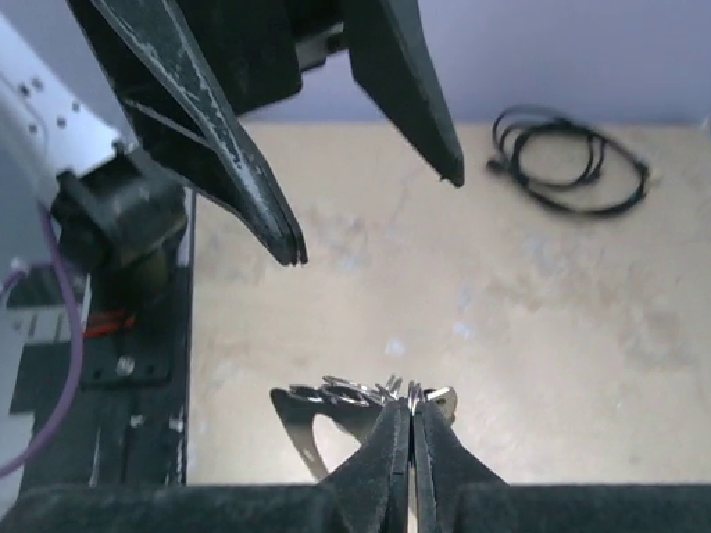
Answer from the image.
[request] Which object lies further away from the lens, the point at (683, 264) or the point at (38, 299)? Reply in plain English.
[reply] The point at (683, 264) lies farther out.
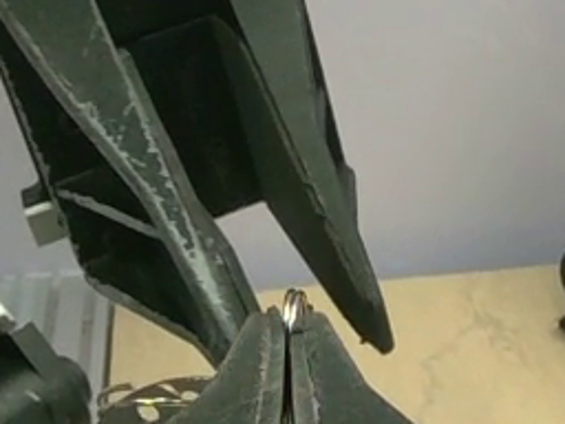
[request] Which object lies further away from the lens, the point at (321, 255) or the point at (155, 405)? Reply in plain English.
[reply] The point at (155, 405) lies farther out.
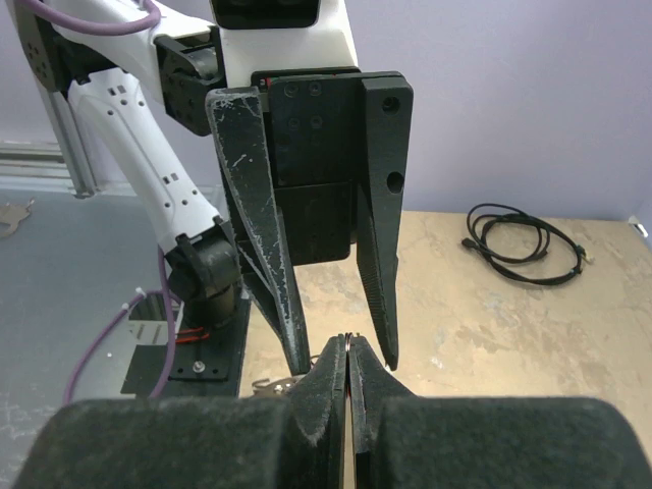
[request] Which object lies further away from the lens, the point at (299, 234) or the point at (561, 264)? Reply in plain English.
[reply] The point at (561, 264) lies farther out.
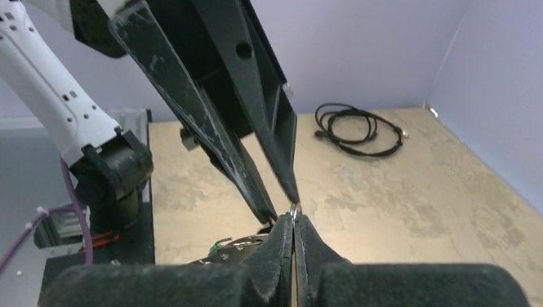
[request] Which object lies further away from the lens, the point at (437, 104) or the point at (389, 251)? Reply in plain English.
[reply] The point at (437, 104) lies farther out.
